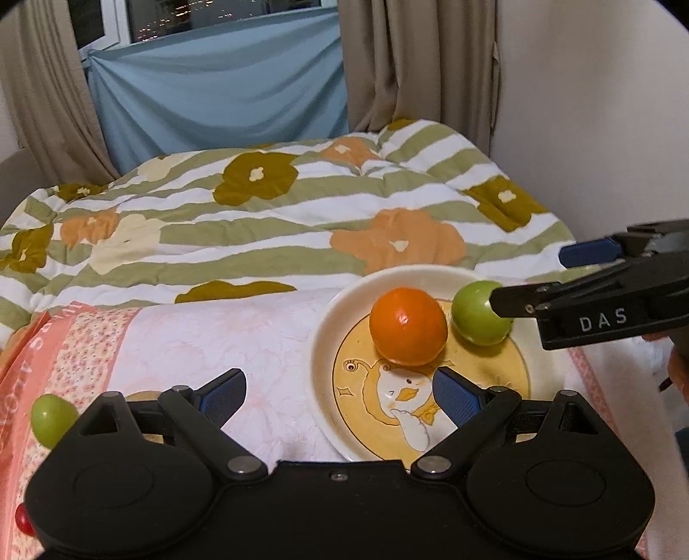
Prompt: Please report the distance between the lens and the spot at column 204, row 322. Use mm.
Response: 300 mm.

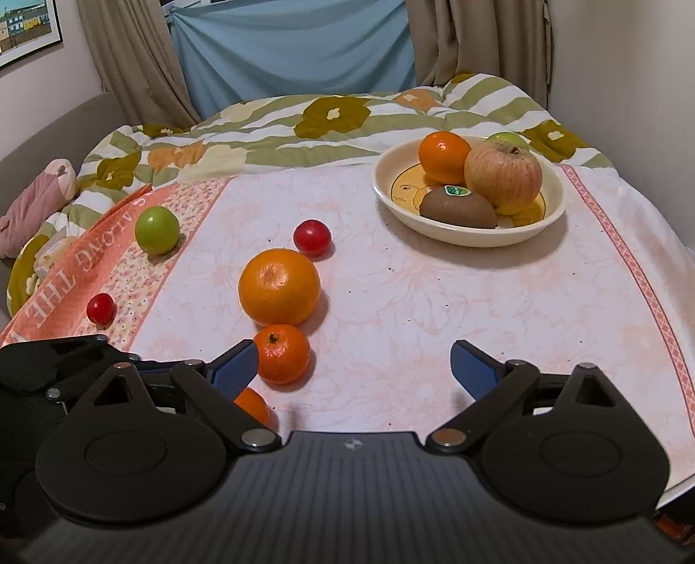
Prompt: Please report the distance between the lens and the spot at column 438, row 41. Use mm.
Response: 992 mm.

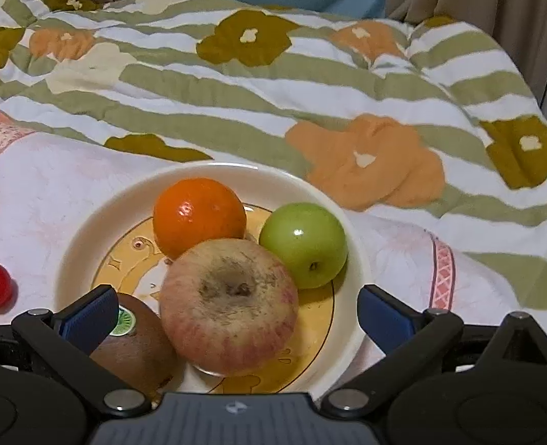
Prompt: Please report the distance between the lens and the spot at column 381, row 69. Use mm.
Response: 765 mm.

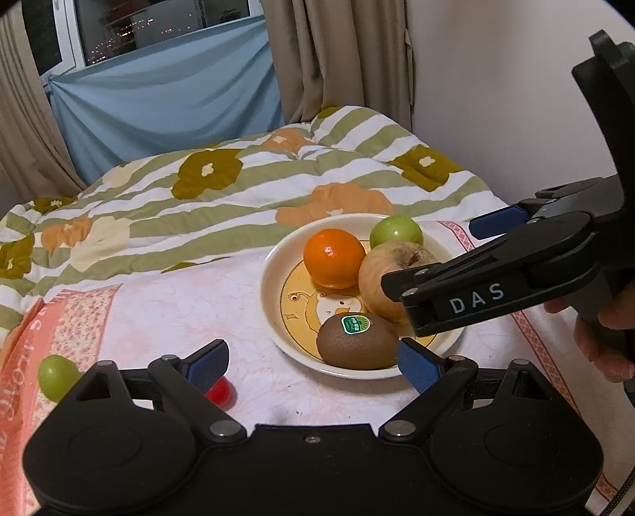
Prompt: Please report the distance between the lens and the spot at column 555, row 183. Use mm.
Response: 624 mm.

